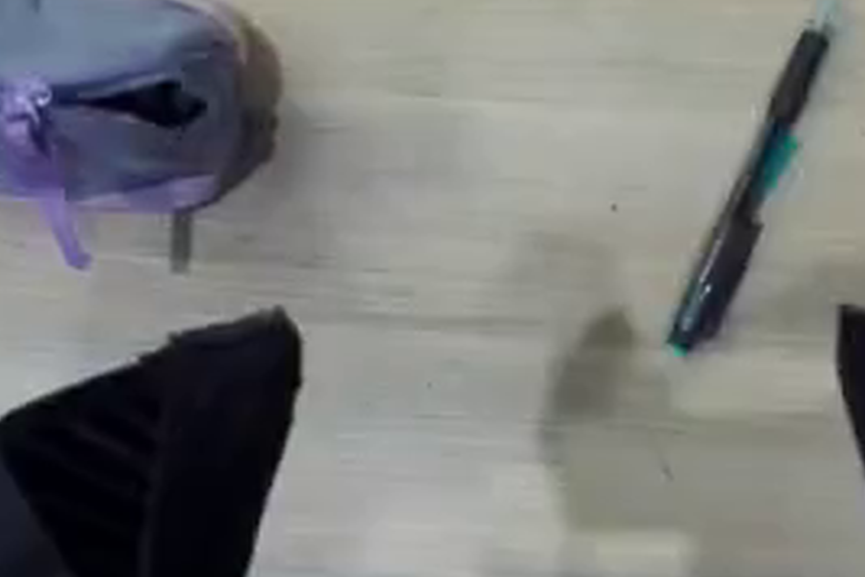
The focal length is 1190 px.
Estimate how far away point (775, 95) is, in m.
0.443
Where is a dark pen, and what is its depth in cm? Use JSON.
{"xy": [756, 170], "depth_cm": 43.9}
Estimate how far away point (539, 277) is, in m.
0.451
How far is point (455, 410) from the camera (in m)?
0.450
